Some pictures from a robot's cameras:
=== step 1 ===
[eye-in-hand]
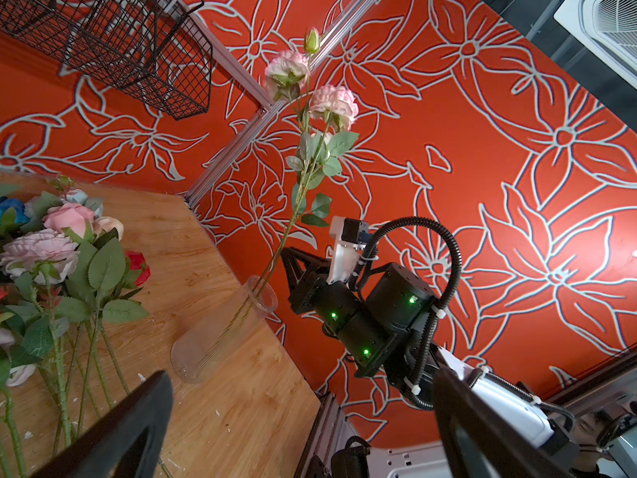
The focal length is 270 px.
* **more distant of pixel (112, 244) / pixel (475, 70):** pixel (475, 70)
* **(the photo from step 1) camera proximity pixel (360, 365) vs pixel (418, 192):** pixel (360, 365)
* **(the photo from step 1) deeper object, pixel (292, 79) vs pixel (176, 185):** pixel (176, 185)
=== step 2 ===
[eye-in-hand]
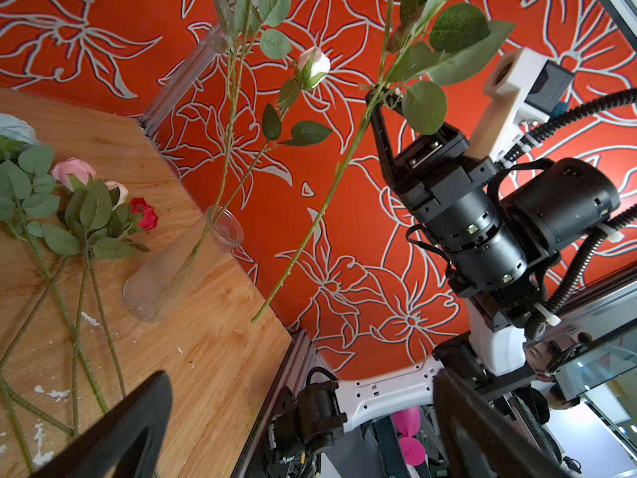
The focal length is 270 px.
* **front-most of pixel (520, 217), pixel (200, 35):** pixel (520, 217)
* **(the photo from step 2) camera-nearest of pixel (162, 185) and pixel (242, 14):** pixel (242, 14)
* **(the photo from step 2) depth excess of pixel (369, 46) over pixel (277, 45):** 29 centimetres
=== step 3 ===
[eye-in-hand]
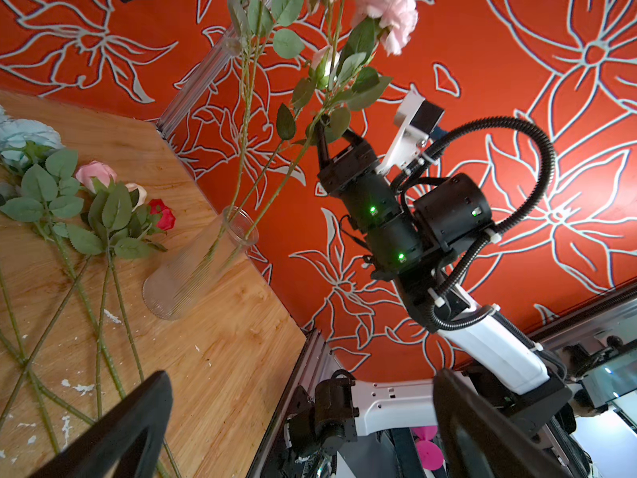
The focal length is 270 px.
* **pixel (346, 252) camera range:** 74 centimetres
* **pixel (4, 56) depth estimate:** 40 centimetres
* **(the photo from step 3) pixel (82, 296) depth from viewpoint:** 35 centimetres
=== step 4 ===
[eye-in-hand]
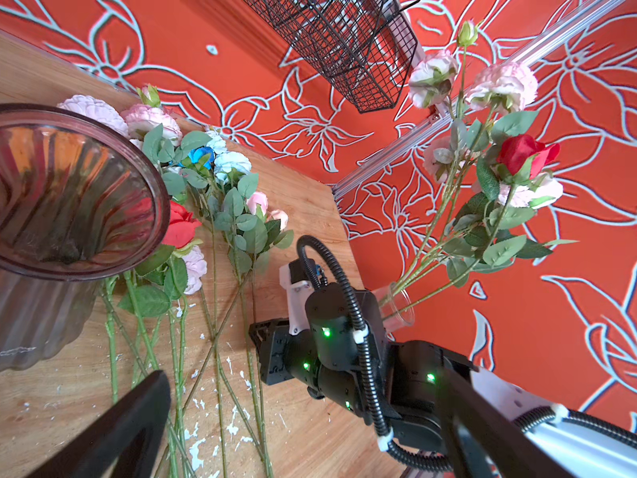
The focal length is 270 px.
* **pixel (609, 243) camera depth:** 57 centimetres
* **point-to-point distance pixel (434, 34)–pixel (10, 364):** 78 centimetres
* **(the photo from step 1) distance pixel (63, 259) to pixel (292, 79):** 39 centimetres
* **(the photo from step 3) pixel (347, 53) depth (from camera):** 32 centimetres
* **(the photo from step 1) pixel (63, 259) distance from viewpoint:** 34 centimetres
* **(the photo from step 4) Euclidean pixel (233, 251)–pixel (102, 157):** 31 centimetres
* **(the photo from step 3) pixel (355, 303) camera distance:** 77 centimetres
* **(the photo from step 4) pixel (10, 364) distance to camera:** 20 centimetres
